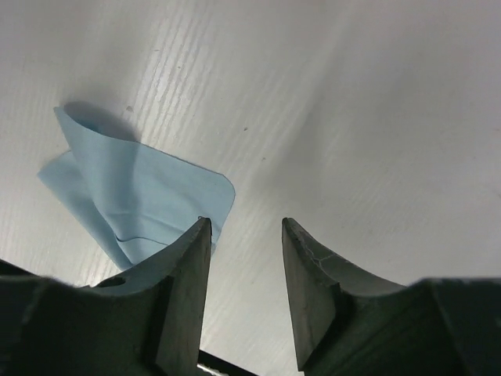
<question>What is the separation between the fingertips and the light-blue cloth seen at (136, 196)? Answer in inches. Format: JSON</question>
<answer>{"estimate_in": 3.5}</answer>
